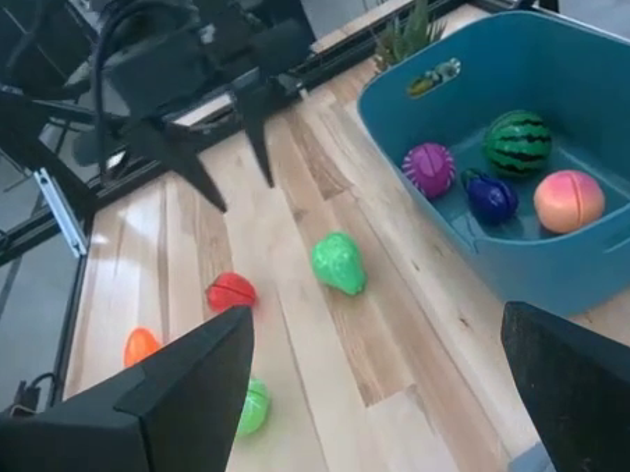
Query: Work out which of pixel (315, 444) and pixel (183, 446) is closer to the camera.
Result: Pixel (183, 446)
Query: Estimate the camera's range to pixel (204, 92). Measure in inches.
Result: Approx. 12 inches
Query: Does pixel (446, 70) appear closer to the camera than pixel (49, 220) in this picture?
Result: Yes
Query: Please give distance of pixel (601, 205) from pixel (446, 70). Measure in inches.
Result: Approx. 8 inches
